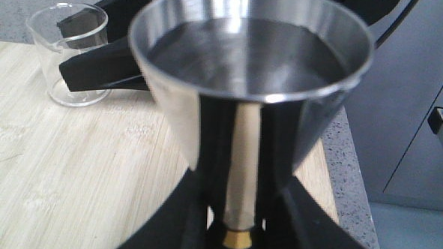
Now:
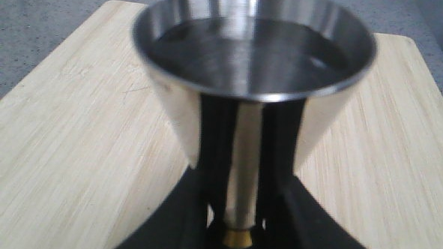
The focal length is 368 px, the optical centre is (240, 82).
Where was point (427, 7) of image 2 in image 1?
hidden
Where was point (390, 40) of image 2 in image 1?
hidden
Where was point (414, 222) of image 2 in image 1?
out of view
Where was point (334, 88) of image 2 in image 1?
moved
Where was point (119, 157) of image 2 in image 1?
out of view
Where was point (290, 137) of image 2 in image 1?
on the gripper
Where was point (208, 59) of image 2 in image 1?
moved
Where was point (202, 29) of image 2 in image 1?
moved
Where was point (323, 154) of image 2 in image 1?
hidden
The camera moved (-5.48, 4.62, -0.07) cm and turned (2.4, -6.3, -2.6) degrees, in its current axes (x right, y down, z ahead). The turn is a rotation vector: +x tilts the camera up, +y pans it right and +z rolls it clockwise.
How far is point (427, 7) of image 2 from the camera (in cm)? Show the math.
Match in image 1: hidden, so can't triangulate
Estimated depth ≈ 76.4 cm
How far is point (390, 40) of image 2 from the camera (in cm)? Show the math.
Match in image 1: hidden, so can't triangulate
Estimated depth ≈ 32.1 cm
